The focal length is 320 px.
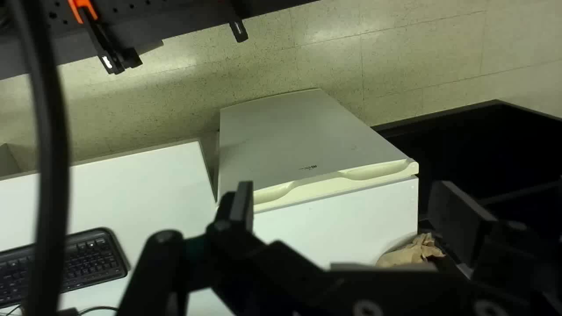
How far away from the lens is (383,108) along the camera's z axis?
1.544 metres

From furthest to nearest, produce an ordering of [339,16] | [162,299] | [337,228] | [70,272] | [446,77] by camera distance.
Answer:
[446,77] > [339,16] > [70,272] > [337,228] > [162,299]

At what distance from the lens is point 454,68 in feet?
4.960

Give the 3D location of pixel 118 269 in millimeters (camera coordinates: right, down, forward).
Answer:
(-463, 313, 910)

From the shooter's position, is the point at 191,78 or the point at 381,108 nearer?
the point at 191,78

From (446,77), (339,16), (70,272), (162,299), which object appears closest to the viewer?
(162,299)

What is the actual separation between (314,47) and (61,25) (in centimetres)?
104.6

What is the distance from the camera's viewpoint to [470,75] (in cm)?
153.8

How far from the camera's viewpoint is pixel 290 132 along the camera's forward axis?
3.310 ft

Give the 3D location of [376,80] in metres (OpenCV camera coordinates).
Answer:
(0.430, -0.363, 1.480)

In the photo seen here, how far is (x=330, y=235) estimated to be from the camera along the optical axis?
0.781m

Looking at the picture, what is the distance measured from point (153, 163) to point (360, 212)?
0.523 m

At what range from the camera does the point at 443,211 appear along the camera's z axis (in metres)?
0.147

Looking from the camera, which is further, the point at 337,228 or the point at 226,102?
the point at 226,102

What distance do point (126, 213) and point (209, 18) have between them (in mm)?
572

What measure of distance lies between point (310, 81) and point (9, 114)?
124.9cm

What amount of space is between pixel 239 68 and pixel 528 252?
1364 millimetres

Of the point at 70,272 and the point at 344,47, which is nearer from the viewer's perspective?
the point at 70,272

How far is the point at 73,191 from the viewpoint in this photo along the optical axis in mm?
808

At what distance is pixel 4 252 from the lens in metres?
0.842

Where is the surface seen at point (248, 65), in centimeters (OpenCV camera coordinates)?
(-14.5, -40.0, 137.4)

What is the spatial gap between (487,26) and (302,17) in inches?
33.51

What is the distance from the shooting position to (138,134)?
1.425 m
